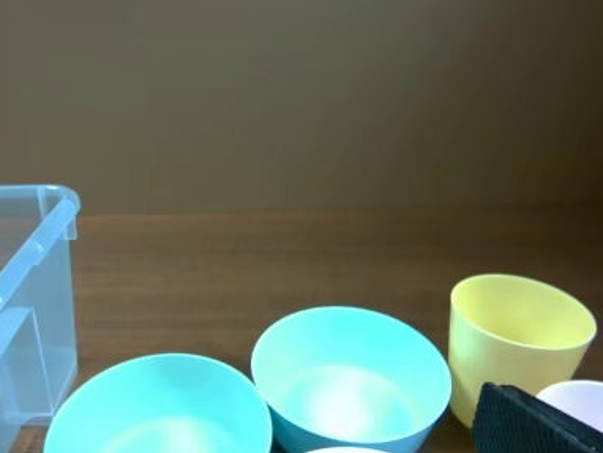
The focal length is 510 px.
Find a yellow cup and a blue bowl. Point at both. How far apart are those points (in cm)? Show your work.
Yellow cup: at (523, 325), depth ≈ 33.8 cm
Blue bowl: at (158, 441), depth ≈ 31.6 cm
Offset across the image ≈ 24.7 cm
Depth offset = 33.8 - 31.6 = 2.2 cm
Distance = √(offset across the image² + depth offset²) = √(24.7² + 2.2²) = 24.8 cm
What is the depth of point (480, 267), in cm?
51.2
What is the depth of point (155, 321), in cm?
43.6
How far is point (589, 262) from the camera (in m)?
0.517
